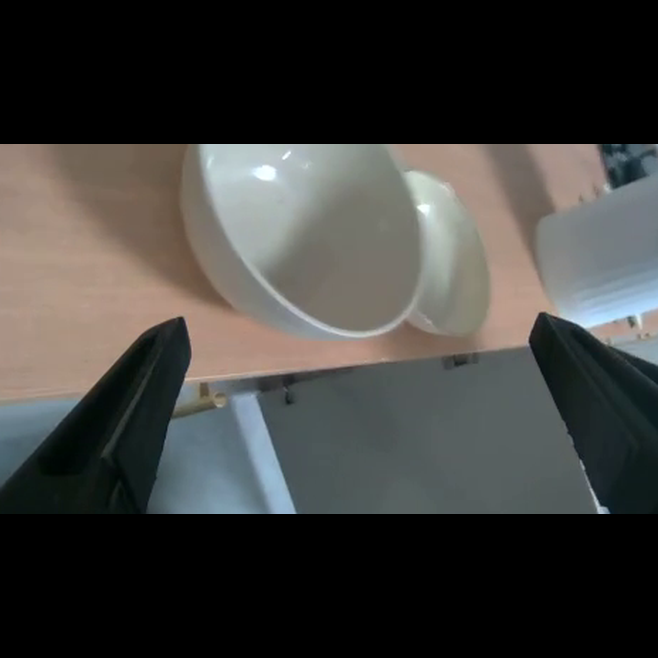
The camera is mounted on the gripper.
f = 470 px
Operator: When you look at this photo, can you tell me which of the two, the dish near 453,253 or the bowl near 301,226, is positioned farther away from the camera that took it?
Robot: the dish
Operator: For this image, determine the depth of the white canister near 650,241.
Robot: 48.7 centimeters
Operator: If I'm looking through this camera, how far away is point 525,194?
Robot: 60.5 centimeters
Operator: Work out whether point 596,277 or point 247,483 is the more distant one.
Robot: point 247,483
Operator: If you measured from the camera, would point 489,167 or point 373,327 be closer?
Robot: point 373,327
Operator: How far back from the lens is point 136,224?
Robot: 21.4 centimeters
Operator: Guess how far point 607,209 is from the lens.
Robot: 52.0 centimeters
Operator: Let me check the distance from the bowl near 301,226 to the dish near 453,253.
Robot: 18.8 centimeters
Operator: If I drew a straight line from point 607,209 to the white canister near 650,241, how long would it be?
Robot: 5.9 centimeters
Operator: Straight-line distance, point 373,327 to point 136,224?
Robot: 12.2 centimeters
